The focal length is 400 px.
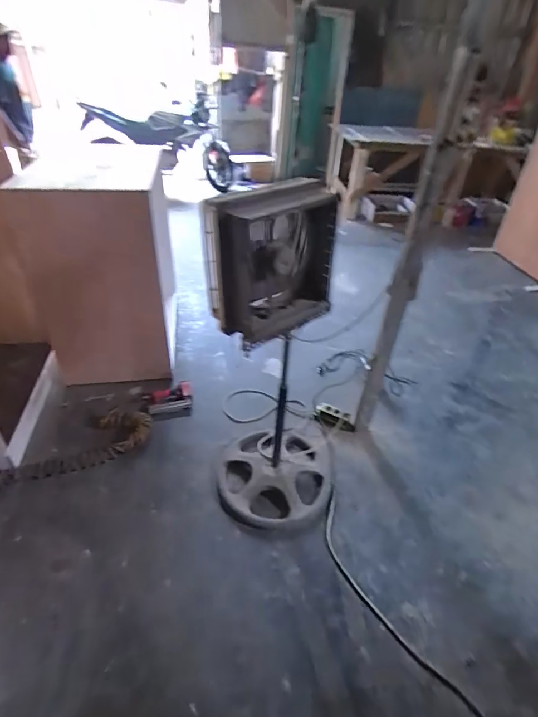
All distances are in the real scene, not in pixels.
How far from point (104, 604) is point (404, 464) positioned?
4.257ft

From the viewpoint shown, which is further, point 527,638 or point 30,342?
point 30,342

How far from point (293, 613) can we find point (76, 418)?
4.106 ft

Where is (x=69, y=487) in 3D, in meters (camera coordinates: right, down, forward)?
(-0.792, 0.511, 1.594)

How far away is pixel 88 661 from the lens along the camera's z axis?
117.5 cm

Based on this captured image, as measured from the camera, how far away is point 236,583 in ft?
4.473

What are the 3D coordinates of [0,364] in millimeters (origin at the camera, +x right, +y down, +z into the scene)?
(-1331, 29, 1979)

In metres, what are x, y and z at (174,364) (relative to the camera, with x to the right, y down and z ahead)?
(-0.537, 0.030, 2.267)

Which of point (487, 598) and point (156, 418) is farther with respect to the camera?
point (156, 418)

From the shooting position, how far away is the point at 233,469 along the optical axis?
1671 millimetres

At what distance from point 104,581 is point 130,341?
3.753ft

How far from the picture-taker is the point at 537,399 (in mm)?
2119

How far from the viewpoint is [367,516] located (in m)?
1.680

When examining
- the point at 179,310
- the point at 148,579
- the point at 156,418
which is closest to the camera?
the point at 148,579

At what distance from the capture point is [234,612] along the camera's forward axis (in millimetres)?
1293

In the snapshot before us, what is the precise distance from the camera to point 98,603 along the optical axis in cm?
130.6

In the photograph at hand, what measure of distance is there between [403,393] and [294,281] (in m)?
1.202

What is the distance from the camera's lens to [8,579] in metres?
1.335

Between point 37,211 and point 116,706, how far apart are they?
5.564 ft

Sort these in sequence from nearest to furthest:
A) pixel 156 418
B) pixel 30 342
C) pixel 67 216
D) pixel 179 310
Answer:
1. pixel 67 216
2. pixel 156 418
3. pixel 30 342
4. pixel 179 310

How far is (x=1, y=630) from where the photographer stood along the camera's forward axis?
122.2cm

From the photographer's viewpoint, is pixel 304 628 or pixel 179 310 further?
pixel 179 310

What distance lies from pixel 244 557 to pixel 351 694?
49.4cm
